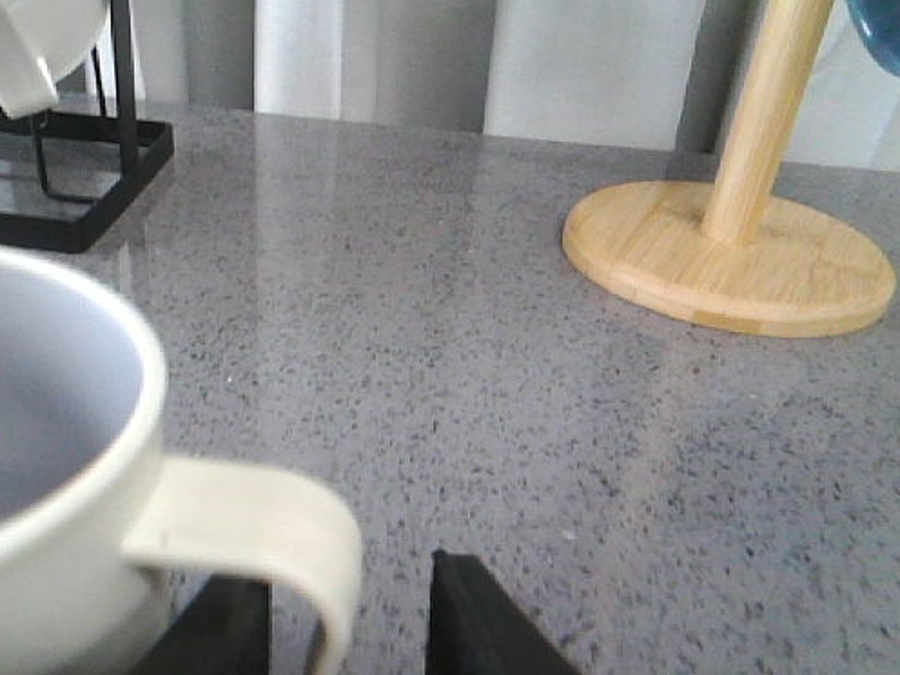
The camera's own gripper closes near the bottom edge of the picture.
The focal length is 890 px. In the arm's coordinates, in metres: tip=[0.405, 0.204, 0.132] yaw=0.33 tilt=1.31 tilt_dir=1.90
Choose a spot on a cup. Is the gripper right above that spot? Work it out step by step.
Cup: at (2, 44)
Going straight down, the gripper lands at: (363, 647)
Error right in the picture ≈ -0.112 m
Error up in the picture ≈ 0.234 m
Picture right, in the arm's axes = (cos(yaw), sin(yaw)) = (cos(0.33), sin(0.33)) = (0.946, 0.324)
Picture up, in the arm's axes = (-sin(yaw), cos(yaw)) = (-0.324, 0.946)
Move = error right * picture right + error up * picture up = -0.112 * (0.946, 0.324) + 0.234 * (-0.324, 0.946) = (-0.182, 0.185) m
Target = tip + move = (0.405, 0.204) + (-0.182, 0.185) = (0.223, 0.389) m
Length of the move = sqrt((-0.182)^2 + 0.185^2) = 0.260 m
Lined up (within 0.02 m)? 0.260 >= 0.02, so no
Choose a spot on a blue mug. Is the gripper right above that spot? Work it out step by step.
Blue mug: at (893, 17)
Going straight down, the gripper lands at: (363, 647)
Error right in the picture ≈ 0.199 m
Error up in the picture ≈ 0.266 m
Picture right, in the arm's axes = (cos(yaw), sin(yaw)) = (cos(0.33), sin(0.33)) = (0.946, 0.324)
Picture up, in the arm's axes = (-sin(yaw), cos(yaw)) = (-0.324, 0.946)
Move = error right * picture right + error up * picture up = 0.199 * (0.946, 0.324) + 0.266 * (-0.324, 0.946) = (0.102, 0.316) m
Target = tip + move = (0.405, 0.204) + (0.102, 0.316) = (0.507, 0.520) m
Length of the move = sqrt(0.102^2 + 0.316^2) = 0.332 m
Lined up (within 0.02 m)? 0.332 >= 0.02, so no
